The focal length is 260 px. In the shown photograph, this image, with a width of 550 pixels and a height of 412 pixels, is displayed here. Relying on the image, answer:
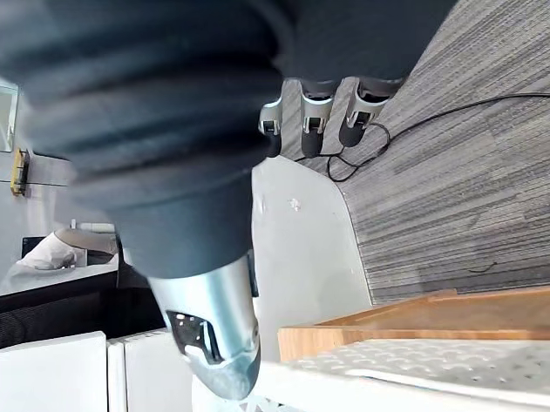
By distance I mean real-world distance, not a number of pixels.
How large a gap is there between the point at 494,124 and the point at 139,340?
71.1 centimetres

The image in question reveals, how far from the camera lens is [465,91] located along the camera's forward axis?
0.556m

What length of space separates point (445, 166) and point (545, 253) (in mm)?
230

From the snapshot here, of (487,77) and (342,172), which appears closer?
(487,77)

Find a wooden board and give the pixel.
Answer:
(415,317)

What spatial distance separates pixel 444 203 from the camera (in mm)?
577

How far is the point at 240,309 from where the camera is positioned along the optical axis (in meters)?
0.066

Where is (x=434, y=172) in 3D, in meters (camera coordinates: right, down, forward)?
(0.353, -0.073, 0.597)

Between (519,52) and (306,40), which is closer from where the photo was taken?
(306,40)

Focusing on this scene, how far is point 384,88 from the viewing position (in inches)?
4.62

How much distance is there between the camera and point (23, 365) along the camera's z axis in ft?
0.984

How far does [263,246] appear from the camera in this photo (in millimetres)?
523

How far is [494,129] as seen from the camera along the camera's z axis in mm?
511

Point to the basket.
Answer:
(415, 364)

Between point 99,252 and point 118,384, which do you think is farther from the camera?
point 99,252

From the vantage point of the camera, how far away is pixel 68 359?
12.76 inches

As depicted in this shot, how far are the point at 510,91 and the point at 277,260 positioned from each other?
1.755 feet

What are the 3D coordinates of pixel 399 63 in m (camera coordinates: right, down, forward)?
(0.032, -0.037, 0.070)

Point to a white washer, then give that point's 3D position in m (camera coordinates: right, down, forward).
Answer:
(302, 252), at (0.062, 0.104, 0.591)

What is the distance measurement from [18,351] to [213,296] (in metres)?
0.420
